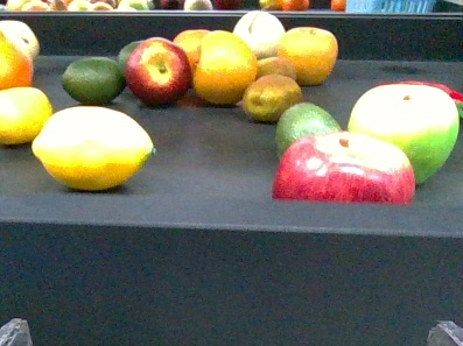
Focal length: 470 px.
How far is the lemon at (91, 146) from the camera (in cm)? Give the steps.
True span ≈ 7.7 cm
Endpoints: (57, 112), (126, 181)
Span in the image = √((126 − 57)² + (181 − 112)²) = 98 px
Distance = focal length × true span / span in the image = 470 × 7.7 / 98 = 36.9 cm
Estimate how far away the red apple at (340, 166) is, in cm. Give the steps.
True span ≈ 7.8 cm
Endpoints: (279, 165), (412, 168)
Span in the image = √((412 − 279)² + (168 − 165)²) = 133 px
Distance = focal length × true span / span in the image = 470 × 7.8 / 133 = 27.6 cm
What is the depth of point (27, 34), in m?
0.70
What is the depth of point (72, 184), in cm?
35.8
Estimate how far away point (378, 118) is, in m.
0.36
